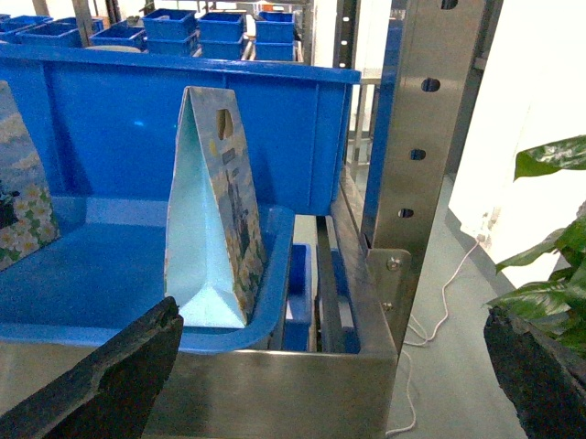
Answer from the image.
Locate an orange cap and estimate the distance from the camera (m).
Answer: I don't see an orange cap.
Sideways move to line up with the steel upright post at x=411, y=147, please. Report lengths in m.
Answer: Just about 0.076 metres to the right.
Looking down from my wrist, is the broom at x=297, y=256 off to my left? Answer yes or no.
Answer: I can't see the broom here.
